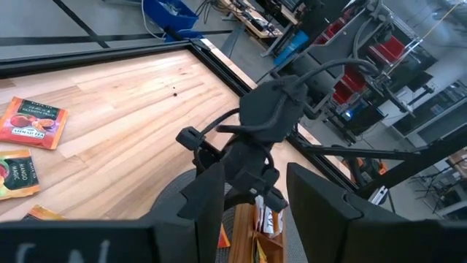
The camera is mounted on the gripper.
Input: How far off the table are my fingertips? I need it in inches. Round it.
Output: The fingertips are 10 in off the table.
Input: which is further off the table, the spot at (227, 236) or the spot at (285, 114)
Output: The one that's higher is the spot at (285, 114).
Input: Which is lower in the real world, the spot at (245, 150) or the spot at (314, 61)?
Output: The one that's lower is the spot at (245, 150).
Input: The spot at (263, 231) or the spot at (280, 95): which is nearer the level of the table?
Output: Of the spot at (263, 231) and the spot at (280, 95), the spot at (263, 231) is lower.
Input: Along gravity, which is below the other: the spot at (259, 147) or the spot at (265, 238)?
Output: Of the spot at (259, 147) and the spot at (265, 238), the spot at (265, 238) is lower.
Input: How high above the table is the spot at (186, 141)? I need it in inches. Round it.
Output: Relative to the table, the height of the spot at (186, 141) is 4 in.
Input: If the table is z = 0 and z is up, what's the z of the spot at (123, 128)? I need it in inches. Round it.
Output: Measured up from the table, the spot at (123, 128) is at 0 in.
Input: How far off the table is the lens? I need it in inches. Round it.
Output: The lens's height over the table is 13 in.
